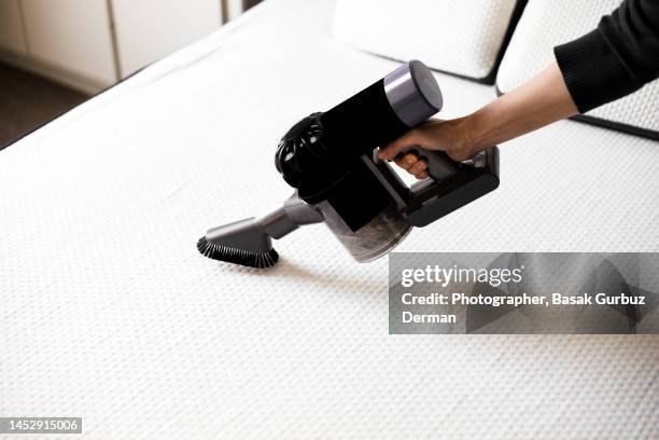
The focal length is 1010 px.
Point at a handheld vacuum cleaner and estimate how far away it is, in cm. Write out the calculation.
Location: (359, 177)
Edge pixels: (201, 252), (494, 147)
Span in pixels = √((494 − 201)² + (252 − 147)²) = 311 px
True span ≈ 44.2 cm
Depth = focal length × true span ÷ span in pixels = 1010 × 44.2 ÷ 311 = 143.5 cm
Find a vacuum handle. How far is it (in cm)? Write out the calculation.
Location: (435, 162)
Edge pixels: (407, 147), (454, 174)
Span in pixels = √((454 − 407)² + (174 − 147)²) = 54 px
True span ≈ 7.7 cm
Depth = focal length × true span ÷ span in pixels = 1010 × 7.7 ÷ 54 = 144.0 cm
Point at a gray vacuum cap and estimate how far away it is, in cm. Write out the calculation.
Location: (412, 93)
Edge pixels: (403, 65), (422, 121)
Span in pixels = √((422 − 403)² + (121 − 65)²) = 59 px
True span ≈ 8.0 cm
Depth = focal length × true span ÷ span in pixels = 1010 × 8.0 ÷ 59 = 136.9 cm
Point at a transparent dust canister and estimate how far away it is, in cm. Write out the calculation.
Location: (368, 232)
Edge pixels: (327, 227), (406, 235)
Span in pixels = √((406 − 327)² + (235 − 227)²) = 79 px
True span ≈ 11.6 cm
Depth = focal length × true span ÷ span in pixels = 1010 × 11.6 ÷ 79 = 148.3 cm
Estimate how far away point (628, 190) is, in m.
1.736
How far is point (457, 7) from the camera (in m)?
2.003
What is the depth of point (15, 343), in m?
1.418
